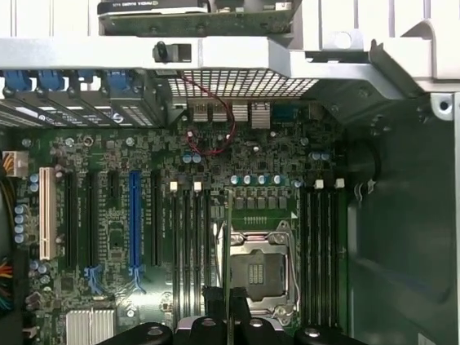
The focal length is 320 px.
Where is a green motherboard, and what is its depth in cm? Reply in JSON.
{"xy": [142, 206], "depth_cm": 31.1}
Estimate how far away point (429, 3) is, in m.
0.345
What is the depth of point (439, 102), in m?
0.171
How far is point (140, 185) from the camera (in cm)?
30.8
